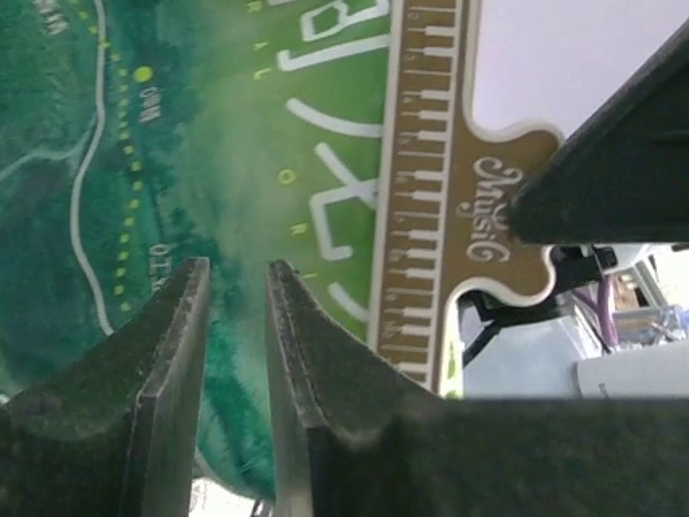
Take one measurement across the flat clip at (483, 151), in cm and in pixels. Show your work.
Real span ≈ 4.1 cm
Opposite edges: (382, 144), (546, 156)
Apparent span = √((546 − 382)² + (156 − 144)²) = 164 px
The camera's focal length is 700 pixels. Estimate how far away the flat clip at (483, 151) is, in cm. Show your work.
Distance = focal length × real span ÷ apparent span = 700 × 4.1 ÷ 164 = 17.5 cm
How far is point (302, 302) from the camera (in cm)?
11.4
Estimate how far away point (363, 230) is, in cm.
16.7
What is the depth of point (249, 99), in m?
0.171
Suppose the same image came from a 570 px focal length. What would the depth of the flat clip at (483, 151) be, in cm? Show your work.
Distance = focal length × real span ÷ apparent span = 570 × 4.1 ÷ 164 = 14.2 cm
